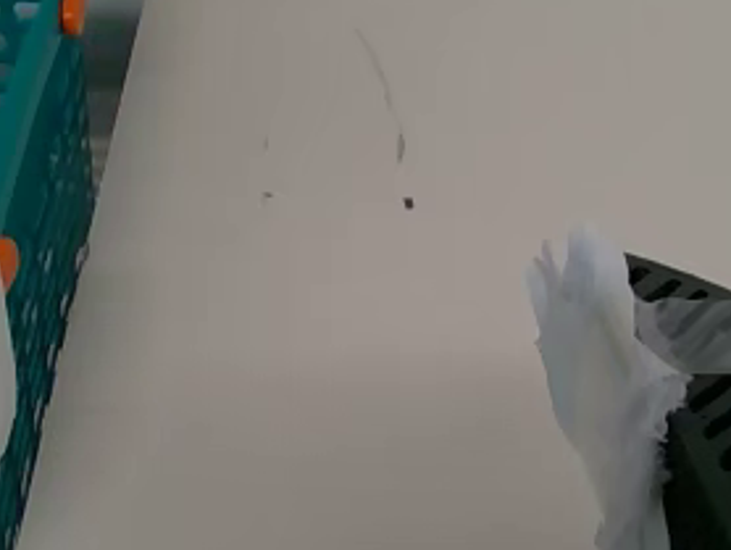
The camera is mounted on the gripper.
Q1. Quick one: depth of point (x=424, y=464)?
A1. Around 341mm

Q2. What distance is the basket located at (x=48, y=209) from the camera at?
A2. Around 360mm

Q3. point (x=211, y=148) vs point (x=340, y=538), which is further away
A3. Point (x=211, y=148)

Q4. What's the depth of point (x=619, y=167) in this frame?
A4. Around 438mm

Q5. What's the camera's distance to point (x=17, y=527)?
A5. Around 330mm

Q6. Give the 3D distance separating the basket located at (x=48, y=209) and point (x=619, y=167).
A6. Around 234mm

Q7. Need depth of point (x=595, y=132) from the camera.
A7. Around 452mm

